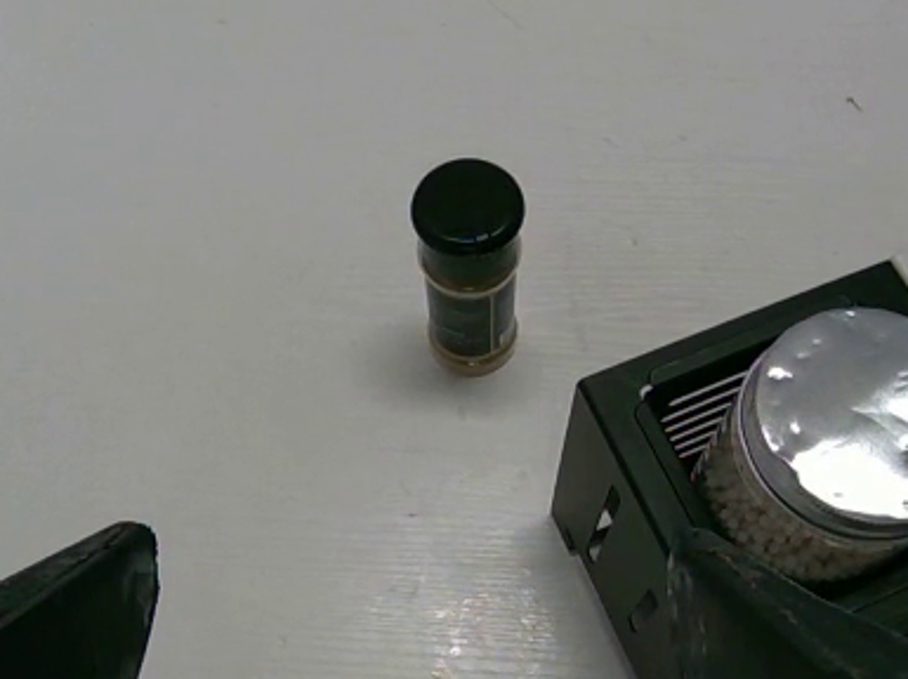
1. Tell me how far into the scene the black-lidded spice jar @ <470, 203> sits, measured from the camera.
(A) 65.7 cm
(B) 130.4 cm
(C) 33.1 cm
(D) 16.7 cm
(C)
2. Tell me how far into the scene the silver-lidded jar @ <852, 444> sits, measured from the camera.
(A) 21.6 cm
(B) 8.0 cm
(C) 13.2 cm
(A)
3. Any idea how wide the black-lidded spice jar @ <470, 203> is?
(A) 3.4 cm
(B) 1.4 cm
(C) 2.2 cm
(A)
